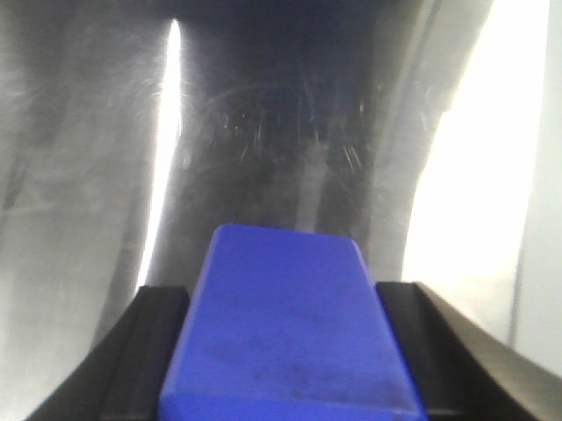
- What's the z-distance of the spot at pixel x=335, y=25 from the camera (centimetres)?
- Roughly 27.7 centimeters.
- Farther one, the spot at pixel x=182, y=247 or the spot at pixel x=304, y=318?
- The spot at pixel x=182, y=247.
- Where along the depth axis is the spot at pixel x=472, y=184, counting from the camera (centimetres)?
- Roughly 26.3 centimeters.
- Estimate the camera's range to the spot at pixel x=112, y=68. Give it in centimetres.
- Roughly 27.1 centimeters.
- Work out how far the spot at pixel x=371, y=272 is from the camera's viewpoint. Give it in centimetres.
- Roughly 25.2 centimeters.
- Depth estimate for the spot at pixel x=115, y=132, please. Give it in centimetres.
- Roughly 26.4 centimeters.
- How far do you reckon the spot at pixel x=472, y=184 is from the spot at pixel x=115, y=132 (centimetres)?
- Roughly 21.8 centimeters.
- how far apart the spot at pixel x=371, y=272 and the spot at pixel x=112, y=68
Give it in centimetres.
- Roughly 20.1 centimeters.
